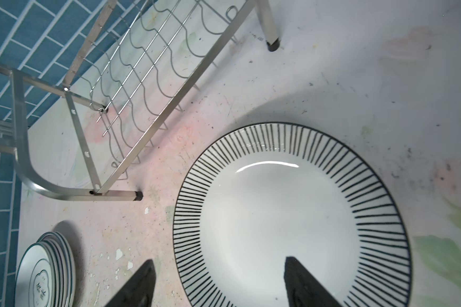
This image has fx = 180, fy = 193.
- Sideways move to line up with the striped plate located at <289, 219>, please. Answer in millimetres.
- Right: 75 millimetres.
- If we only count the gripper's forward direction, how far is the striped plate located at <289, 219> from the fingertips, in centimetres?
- About 8.1 centimetres.
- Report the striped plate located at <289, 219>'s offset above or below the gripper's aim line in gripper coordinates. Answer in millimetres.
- Down: 44 millimetres.
